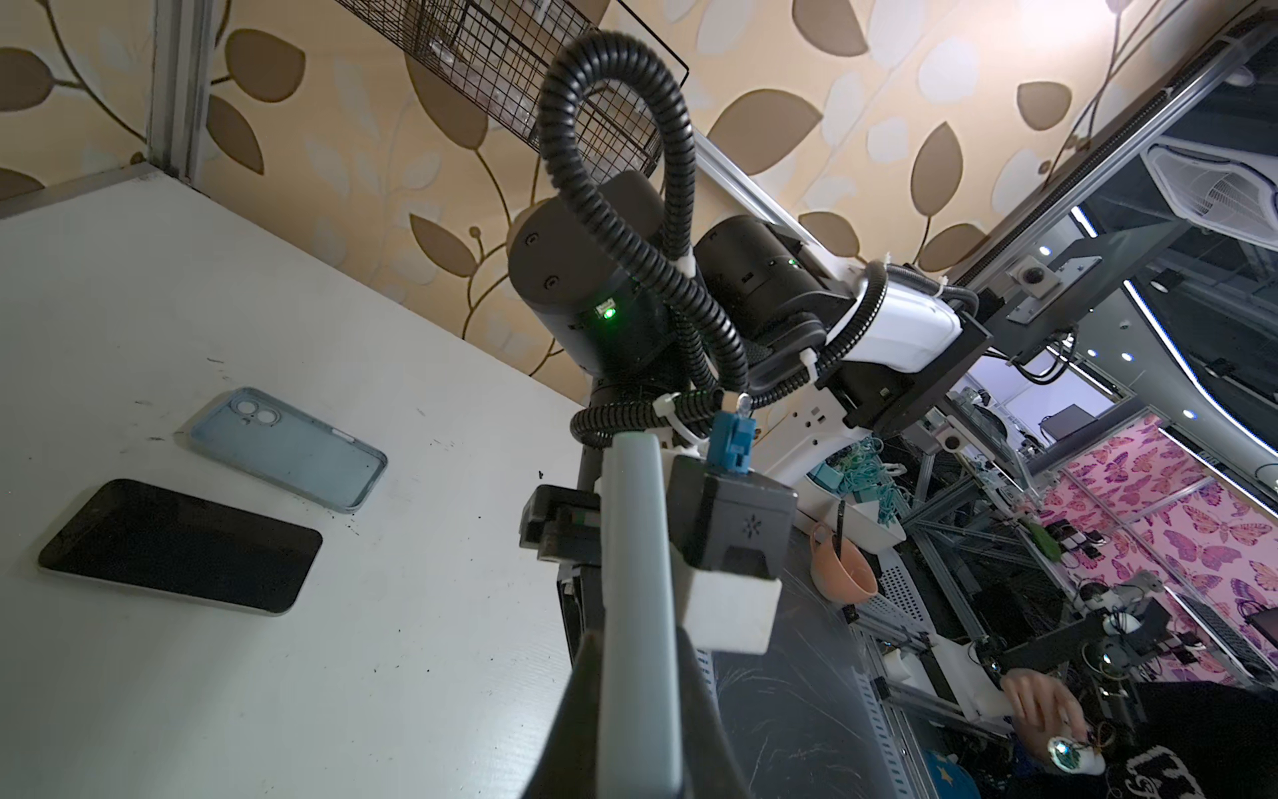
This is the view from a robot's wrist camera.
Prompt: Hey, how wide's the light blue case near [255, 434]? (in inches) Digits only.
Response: 3.0

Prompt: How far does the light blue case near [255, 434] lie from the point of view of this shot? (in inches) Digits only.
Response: 16.5

